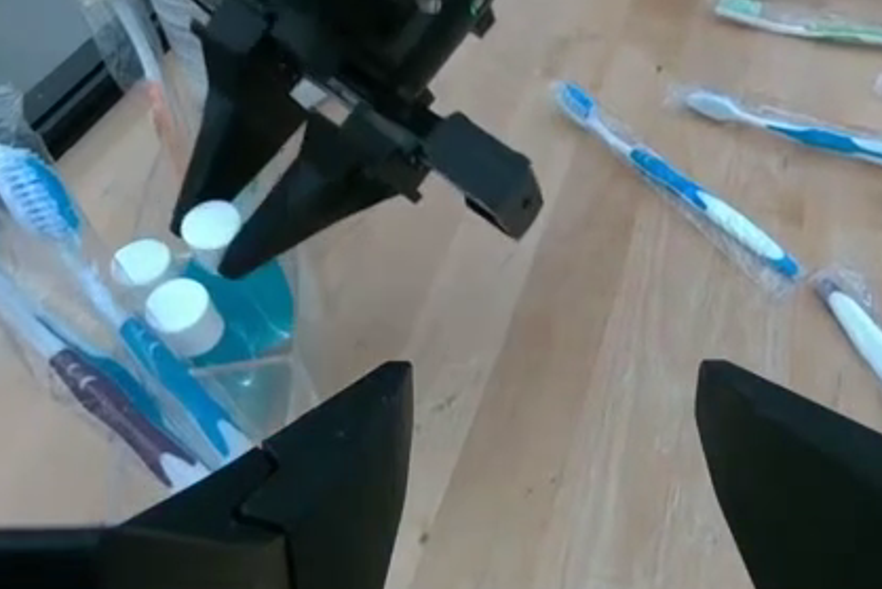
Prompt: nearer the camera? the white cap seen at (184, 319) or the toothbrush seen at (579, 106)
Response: It's the white cap.

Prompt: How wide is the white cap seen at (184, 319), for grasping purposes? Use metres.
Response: 0.020 m wide.

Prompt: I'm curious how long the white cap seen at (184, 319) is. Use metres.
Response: Maybe 0.029 m.

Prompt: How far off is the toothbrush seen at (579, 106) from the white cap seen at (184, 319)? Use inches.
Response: approx 11.3 in

